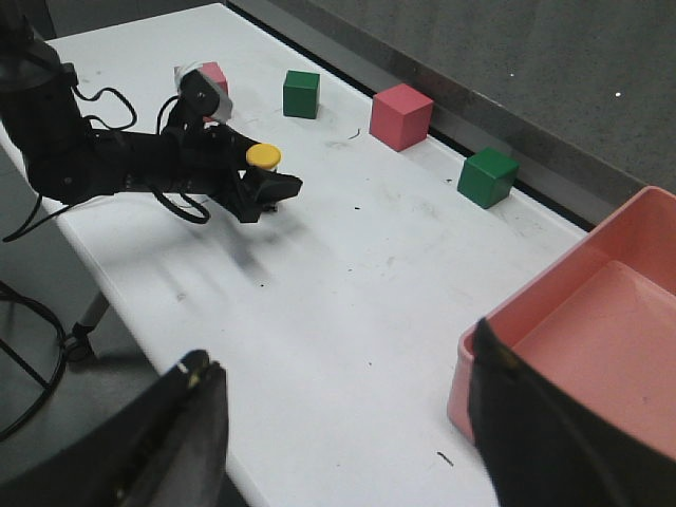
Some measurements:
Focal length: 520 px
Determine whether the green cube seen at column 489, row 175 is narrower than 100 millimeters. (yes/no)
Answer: yes
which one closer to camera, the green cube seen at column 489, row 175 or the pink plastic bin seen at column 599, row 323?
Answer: pink plastic bin
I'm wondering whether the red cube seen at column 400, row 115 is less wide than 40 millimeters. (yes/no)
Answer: no
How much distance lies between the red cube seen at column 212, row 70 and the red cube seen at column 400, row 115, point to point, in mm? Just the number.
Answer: 271
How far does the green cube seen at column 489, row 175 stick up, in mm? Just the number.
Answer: 50
